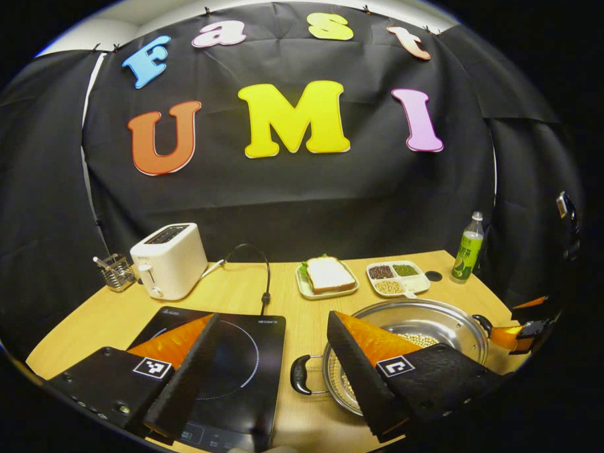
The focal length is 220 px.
Input: From point <341, 126>, how far is the induction cooktop at pixel <227, 370>?
Output: 755 mm
Input: Check whether the distance from the camera to the induction cooktop at pixel <227, 370> exceeds 100 mm. Write 1 for yes and 0 for no.
Output: 1
Input: What's the as-the-crow-flies distance from point <263, 195> to point <207, 98>?
Output: 444 mm
